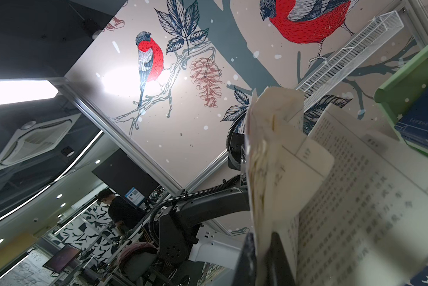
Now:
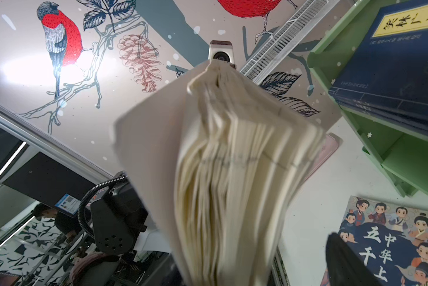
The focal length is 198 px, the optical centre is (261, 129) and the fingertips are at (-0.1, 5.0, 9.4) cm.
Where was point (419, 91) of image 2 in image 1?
out of view
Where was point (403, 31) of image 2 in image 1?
out of view
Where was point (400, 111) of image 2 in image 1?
out of view
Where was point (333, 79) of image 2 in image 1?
[399, 115]
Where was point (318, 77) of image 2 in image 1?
[384, 111]
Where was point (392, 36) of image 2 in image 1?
out of view
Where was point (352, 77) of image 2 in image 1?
[424, 116]
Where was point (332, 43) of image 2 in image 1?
[402, 80]
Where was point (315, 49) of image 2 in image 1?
[384, 85]
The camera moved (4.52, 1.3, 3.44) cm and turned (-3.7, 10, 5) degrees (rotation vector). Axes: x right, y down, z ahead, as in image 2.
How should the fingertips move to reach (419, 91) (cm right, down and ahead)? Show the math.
In image 1: out of view, so can't triangulate
Estimated depth ≈ 17.3 cm
Right of the camera ≈ 13.9 cm
Down from the camera ≈ -3.1 cm
Offset = (right, down, depth) - fingertips = (13.9, -3.1, 17.3) - (-0.1, 5.0, 9.4) = (14.0, -8.1, 7.9) cm
Would the fingertips close on that exact spot? no
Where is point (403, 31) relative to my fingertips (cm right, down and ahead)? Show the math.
In image 1: out of view, so can't triangulate
Estimated depth ≈ 22.6 cm
Right of the camera ≈ 16.2 cm
Down from the camera ≈ -10.5 cm
Offset = (right, down, depth) - fingertips = (16.2, -10.5, 22.6) - (-0.1, 5.0, 9.4) = (16.3, -15.5, 13.2) cm
Would the fingertips close on that exact spot? no
